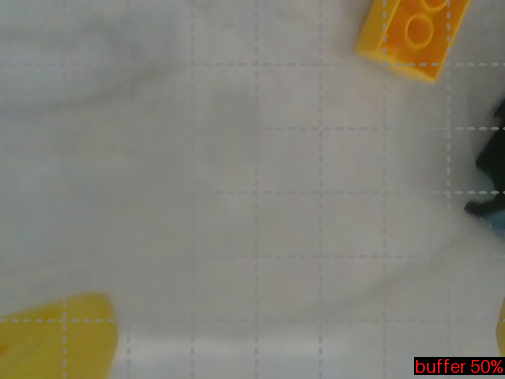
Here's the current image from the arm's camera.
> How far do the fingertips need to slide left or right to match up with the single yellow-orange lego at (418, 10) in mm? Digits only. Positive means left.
-46
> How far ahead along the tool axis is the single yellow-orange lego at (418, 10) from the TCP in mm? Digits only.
117
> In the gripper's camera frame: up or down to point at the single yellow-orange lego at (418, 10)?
up
